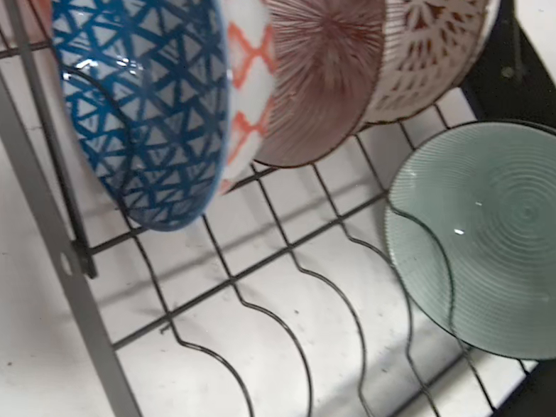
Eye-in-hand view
Looking at this photo, would you say the surface at 62,40 is nearer to the camera than the surface at 338,188? Yes or no? Answer: yes
How far is the bowls at pixel 307,15 from me, looking through this camera? Answer: 243 mm
Is it the case that the surface at 375,28 lies farther from the camera than the surface at 505,219? Yes or no? Answer: no
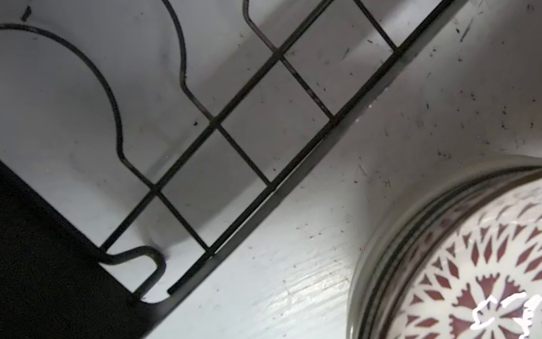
How far is the surface at 314,69 from me, looking through this camera? Answer: 159 mm
Is it the case that the surface at 14,282 lies farther from the camera than the surface at 83,33? Yes or no? Answer: no
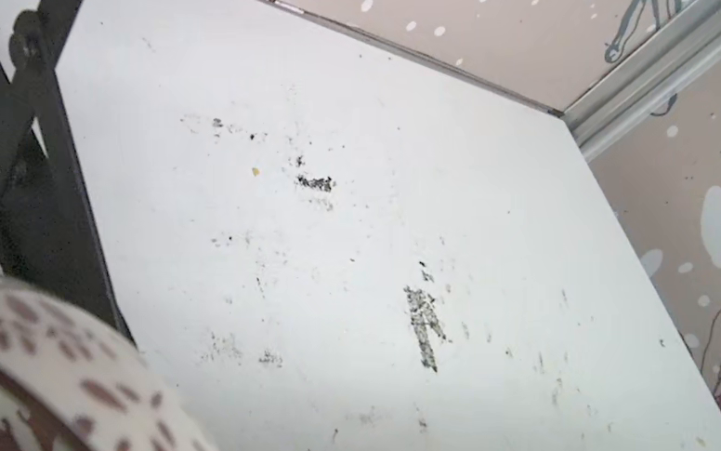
How far is the surface at 68,2 from me, looking through this camera? Answer: 132 mm
Is it the case that the surface at 356,75 lies farther from the camera than the surface at 537,391? Yes or no? Answer: yes
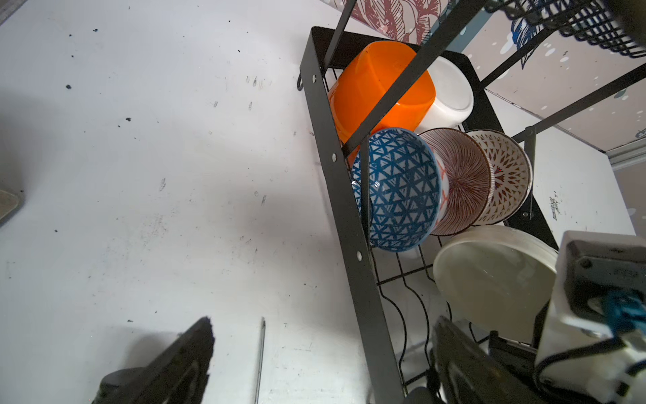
How far is the surface at 446,150 from me, looking through this camera? Answer: 268 mm
Is it the case that the white bowl at pixel 451,94 lies farther from the camera than the screwdriver at pixel 260,364? Yes or no? Answer: yes
